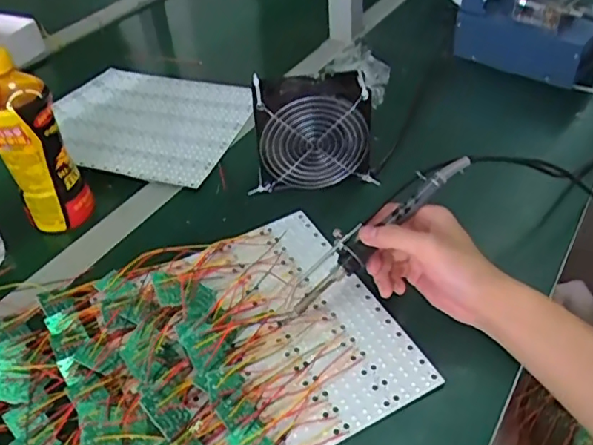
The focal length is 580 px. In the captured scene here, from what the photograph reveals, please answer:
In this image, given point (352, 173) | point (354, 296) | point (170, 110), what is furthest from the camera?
point (170, 110)

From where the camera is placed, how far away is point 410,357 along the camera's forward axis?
1.557 feet

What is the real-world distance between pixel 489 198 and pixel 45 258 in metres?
0.48

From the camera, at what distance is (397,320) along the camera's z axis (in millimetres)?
500

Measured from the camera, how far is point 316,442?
0.42 m

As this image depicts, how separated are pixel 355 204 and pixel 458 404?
24.7 cm

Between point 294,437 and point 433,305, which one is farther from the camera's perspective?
point 433,305

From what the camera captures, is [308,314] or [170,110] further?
[170,110]

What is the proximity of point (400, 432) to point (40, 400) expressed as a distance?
0.922 ft

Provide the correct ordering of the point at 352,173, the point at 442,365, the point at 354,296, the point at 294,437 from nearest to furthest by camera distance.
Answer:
the point at 294,437, the point at 442,365, the point at 354,296, the point at 352,173

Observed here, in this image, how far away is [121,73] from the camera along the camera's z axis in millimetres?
866

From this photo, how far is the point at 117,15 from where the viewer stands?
1069mm

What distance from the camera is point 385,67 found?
0.79 m

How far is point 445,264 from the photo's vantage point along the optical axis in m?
0.47

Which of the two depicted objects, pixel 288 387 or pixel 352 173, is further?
pixel 352 173

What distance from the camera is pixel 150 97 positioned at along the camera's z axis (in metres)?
0.82

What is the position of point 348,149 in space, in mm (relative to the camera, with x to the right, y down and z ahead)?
(56, -78, 614)

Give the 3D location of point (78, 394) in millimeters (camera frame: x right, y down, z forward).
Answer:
(-170, 134, 449)

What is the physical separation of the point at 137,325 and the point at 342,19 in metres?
0.59

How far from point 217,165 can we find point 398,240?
0.28 m

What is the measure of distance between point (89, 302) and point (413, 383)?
305 millimetres

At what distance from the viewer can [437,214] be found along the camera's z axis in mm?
489

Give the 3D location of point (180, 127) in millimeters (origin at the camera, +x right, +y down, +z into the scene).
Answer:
(-150, -122, 745)
